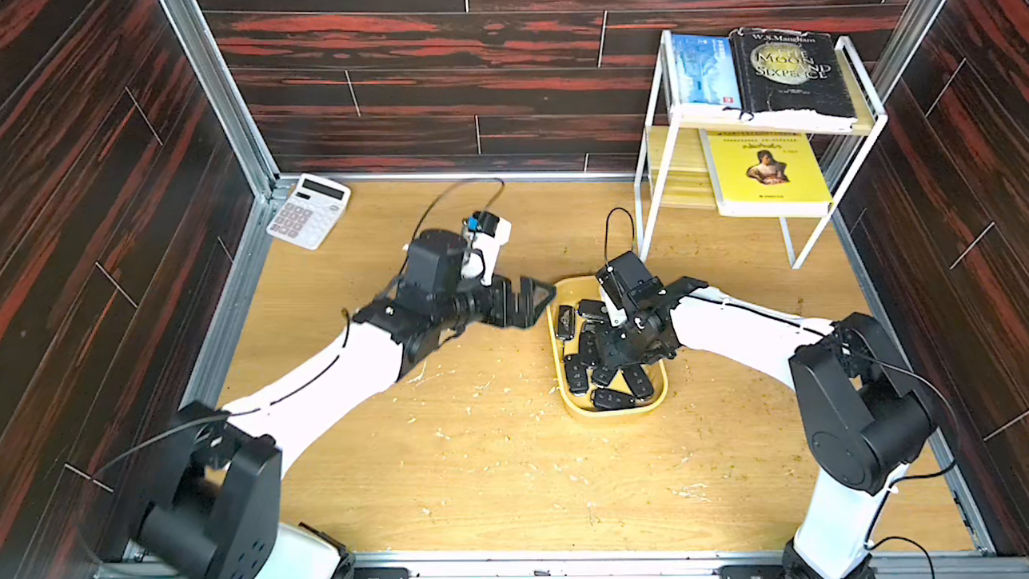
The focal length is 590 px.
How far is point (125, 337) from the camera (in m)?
0.835
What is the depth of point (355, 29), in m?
0.997
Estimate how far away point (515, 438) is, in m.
0.889
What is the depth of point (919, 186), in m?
0.977
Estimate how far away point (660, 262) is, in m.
1.097
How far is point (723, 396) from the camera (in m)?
0.936
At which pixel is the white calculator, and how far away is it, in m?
(309, 213), 1.150 m
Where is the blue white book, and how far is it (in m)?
(704, 75), 0.891 m
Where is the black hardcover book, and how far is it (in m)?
(775, 69), 0.890 m
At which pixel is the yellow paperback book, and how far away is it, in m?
(752, 173), 0.971 m
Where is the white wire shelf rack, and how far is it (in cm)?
(770, 127), 83.2 cm
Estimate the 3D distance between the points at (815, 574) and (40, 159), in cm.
99.4
